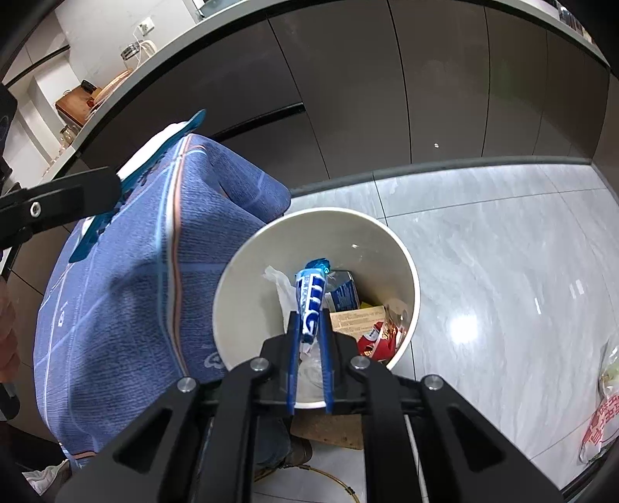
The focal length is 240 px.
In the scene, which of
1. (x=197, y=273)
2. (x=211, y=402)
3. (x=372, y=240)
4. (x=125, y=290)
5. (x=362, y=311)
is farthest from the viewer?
(x=362, y=311)

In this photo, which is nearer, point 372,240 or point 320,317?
point 320,317

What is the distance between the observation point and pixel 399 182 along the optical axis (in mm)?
881

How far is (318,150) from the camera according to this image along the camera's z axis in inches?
31.59

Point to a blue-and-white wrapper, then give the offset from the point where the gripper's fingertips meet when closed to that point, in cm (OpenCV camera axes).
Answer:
[309,301], offset (-0.2, -1.3, -0.4)

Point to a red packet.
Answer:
(377,340)

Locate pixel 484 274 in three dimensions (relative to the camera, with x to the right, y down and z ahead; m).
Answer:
(0.532, 0.053, 0.587)

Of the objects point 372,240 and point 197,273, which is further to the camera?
point 372,240

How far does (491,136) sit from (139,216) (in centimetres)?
109.9

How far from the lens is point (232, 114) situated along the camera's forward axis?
2.163 ft

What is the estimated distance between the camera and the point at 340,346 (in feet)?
0.302

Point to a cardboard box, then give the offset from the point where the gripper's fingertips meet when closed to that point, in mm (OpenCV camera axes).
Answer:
[358, 319], offset (68, 54, 206)

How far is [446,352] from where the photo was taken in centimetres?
52.4

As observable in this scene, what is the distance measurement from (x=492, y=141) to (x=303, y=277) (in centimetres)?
103.2

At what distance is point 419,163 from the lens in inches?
32.51

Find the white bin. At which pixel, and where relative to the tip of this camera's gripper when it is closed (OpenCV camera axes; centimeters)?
(240, 278), offset (-8.0, -1.2, 12.9)

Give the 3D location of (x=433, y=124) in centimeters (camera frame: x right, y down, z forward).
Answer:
(43.5, -47.2, 66.9)

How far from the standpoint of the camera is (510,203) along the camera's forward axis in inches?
25.99

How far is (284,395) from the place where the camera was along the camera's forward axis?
66 millimetres

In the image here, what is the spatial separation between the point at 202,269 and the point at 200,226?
0.137 ft

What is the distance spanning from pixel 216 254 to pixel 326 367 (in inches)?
7.09
